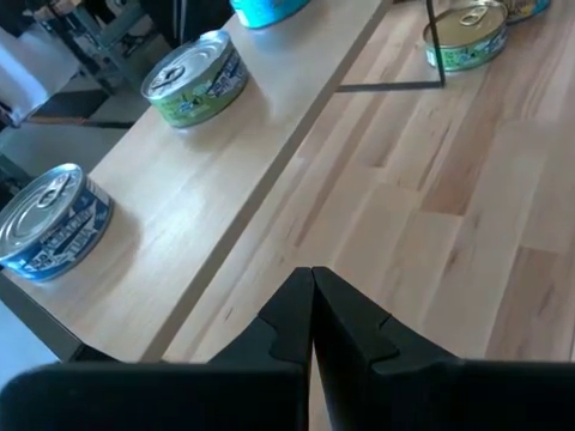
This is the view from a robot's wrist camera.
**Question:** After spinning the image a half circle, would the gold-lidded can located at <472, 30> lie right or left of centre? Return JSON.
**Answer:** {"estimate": "left"}

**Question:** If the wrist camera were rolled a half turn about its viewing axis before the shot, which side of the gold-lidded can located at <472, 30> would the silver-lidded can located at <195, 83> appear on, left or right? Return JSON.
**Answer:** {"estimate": "right"}

